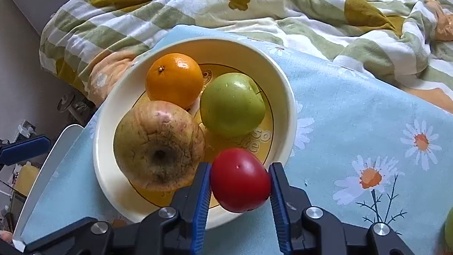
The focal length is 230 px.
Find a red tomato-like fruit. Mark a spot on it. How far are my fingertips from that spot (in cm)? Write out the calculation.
Where the fingertips would meet: pixel (240, 175), depth ≈ 12.9 cm
Red tomato-like fruit: pixel (240, 181), depth ≈ 10.3 cm
Ahead = object depth − fingertip depth = 10.3 − 12.9 = -2.6 cm
Right of the fingertips ≈ 0.0 cm
Down from the fingertips ≈ -0.5 cm
Straight-line distance = √(ahead² + right² + down²) = √((-2.6)² + 0.0² + (-0.5)²) = 2.6 cm
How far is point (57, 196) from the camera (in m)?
0.207
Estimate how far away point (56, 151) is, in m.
0.202
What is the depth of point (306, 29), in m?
0.517
